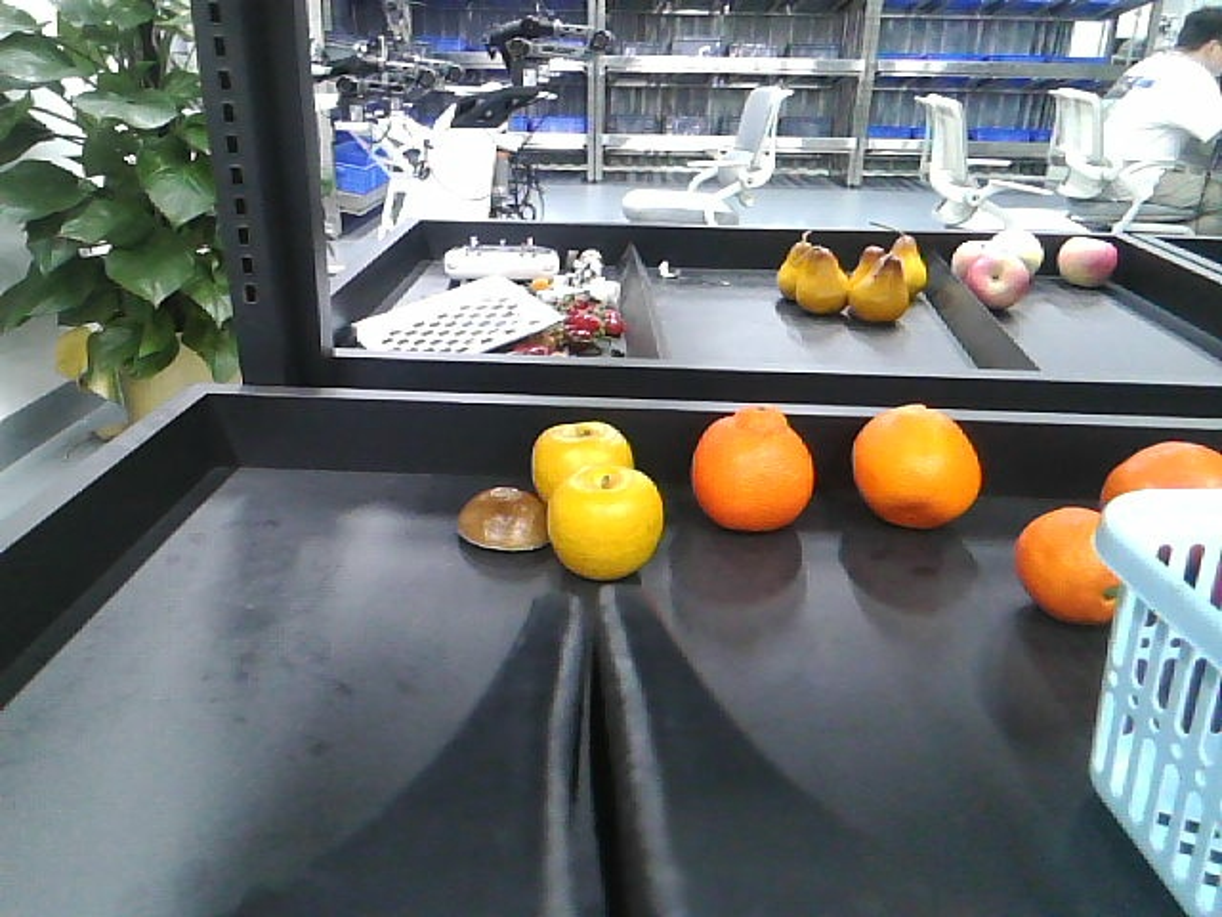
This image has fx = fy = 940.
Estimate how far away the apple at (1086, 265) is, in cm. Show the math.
True span ≈ 7.3 cm
Endpoints: (1084, 284), (1090, 237)
Span in pixels = √((1090 − 1084)² + (284 − 237)²) = 47 px
Distance from the camera = focal length × true span / span in pixels = 940 × 7.3 / 47 = 146.0 cm
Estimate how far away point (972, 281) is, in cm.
136.8
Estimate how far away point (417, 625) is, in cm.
64.9
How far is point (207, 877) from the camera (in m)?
0.453
